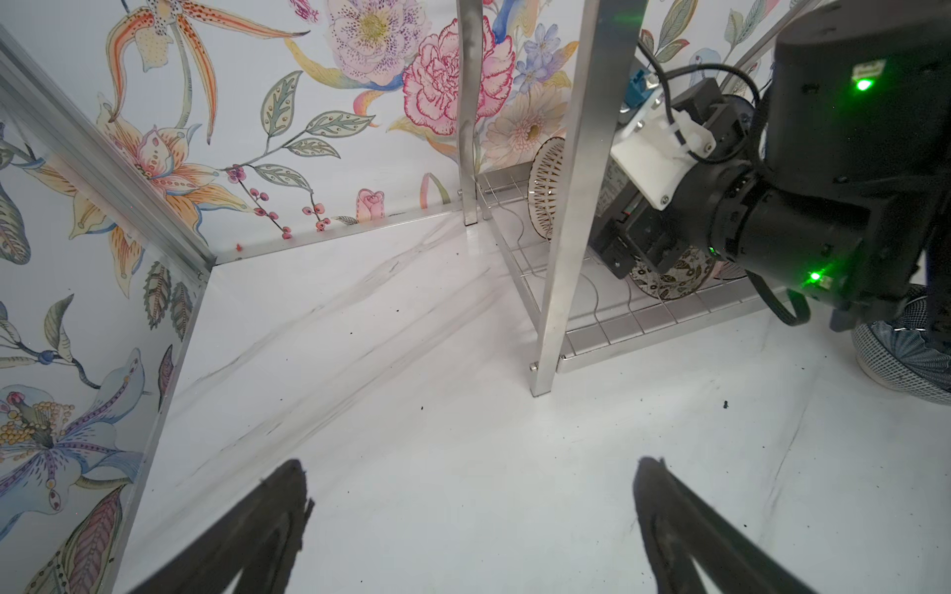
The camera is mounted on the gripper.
<question>Which way, and how far, should the hand shift sideways to be centered on the rack leg seen at <586, 141>? [cm]</question>
<answer>Right 5.3 centimeters</answer>
<question>Depth to the rack leg seen at <586, 141>, please. [cm]</question>
<answer>Approximately 14.8 centimeters</answer>
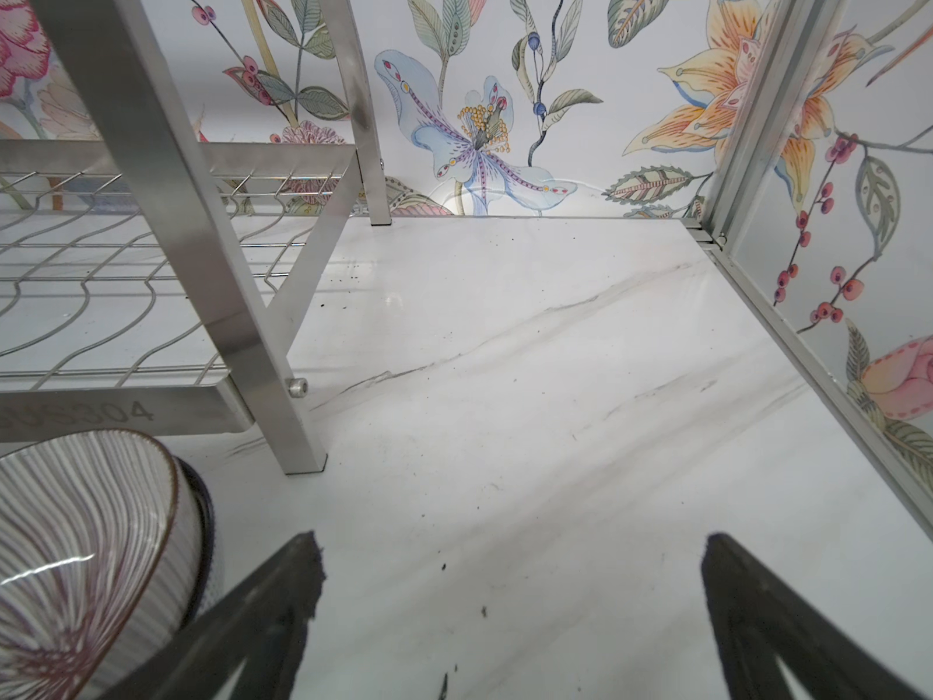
<question>Which way, and how far, should the hand shift sideways to be centered on the leaf-patterned bowl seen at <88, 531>? [cm]</question>
<answer>Left 15.0 centimeters</answer>
<question>Depth to the leaf-patterned bowl, please. [cm]</question>
<answer>Approximately 14.1 centimeters</answer>
